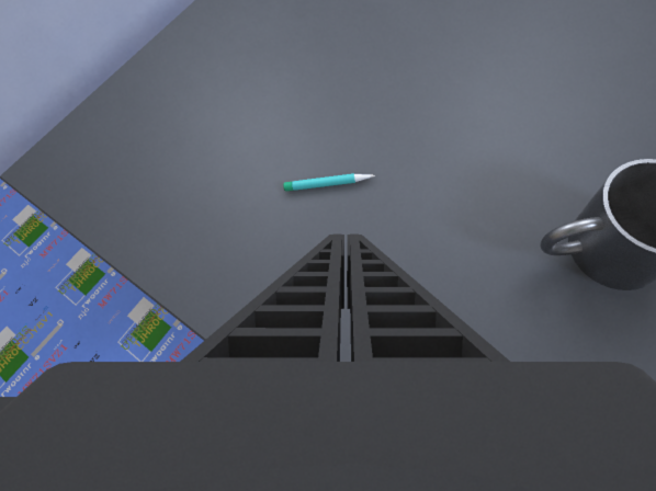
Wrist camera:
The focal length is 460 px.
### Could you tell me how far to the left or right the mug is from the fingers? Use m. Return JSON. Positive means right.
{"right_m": 0.25}

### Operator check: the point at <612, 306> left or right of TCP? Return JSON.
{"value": "right"}

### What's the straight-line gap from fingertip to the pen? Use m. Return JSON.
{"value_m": 0.28}

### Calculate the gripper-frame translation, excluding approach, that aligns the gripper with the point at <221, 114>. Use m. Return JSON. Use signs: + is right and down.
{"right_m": -0.14, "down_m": -0.04}

